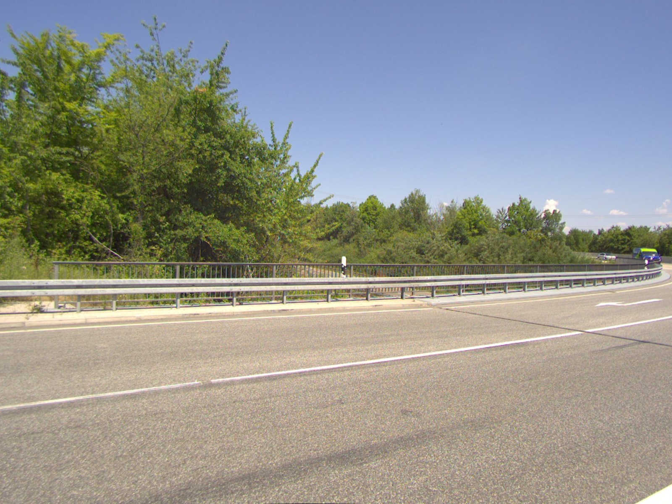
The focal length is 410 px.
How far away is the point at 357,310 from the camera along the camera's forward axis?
33.6 feet

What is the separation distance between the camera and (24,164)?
44.1ft

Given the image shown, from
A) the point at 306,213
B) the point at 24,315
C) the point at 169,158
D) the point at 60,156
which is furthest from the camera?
the point at 306,213

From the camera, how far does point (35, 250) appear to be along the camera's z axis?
41.9ft

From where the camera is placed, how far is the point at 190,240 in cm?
1628

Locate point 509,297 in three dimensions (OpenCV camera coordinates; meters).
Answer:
(5.97, 1.50, 14.67)

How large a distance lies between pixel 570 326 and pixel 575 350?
105 inches

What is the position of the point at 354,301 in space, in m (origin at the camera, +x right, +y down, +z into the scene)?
(0.49, 1.30, 11.24)

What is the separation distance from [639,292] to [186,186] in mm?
19018

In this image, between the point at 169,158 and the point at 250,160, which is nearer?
the point at 169,158

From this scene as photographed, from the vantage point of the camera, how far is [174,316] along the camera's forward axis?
8490 mm

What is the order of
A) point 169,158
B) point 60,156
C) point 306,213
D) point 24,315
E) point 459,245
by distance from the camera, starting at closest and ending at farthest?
1. point 24,315
2. point 60,156
3. point 169,158
4. point 306,213
5. point 459,245

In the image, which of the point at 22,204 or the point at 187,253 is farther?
the point at 187,253

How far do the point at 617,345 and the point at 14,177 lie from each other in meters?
16.0

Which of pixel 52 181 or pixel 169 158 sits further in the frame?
pixel 169 158

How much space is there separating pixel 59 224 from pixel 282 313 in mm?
8816

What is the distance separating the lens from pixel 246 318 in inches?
342

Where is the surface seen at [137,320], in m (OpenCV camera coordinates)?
(-3.92, 1.30, 7.92)

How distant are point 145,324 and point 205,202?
9.22 meters

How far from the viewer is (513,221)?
8078 cm

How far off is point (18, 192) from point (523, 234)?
250ft

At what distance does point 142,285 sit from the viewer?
884cm

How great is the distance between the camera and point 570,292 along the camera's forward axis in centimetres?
1699
